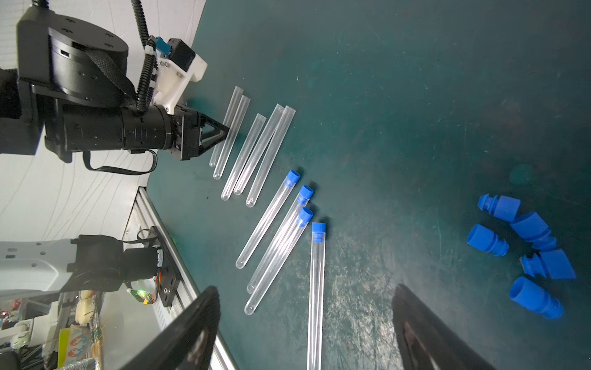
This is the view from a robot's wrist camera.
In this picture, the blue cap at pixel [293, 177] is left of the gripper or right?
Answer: Left.
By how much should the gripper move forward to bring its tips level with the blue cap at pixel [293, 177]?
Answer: 18.0 centimeters.
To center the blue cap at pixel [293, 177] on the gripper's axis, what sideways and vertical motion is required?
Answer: Left 1.3 centimeters, down 2.9 centimeters.
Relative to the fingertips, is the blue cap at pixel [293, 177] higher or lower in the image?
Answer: Higher.
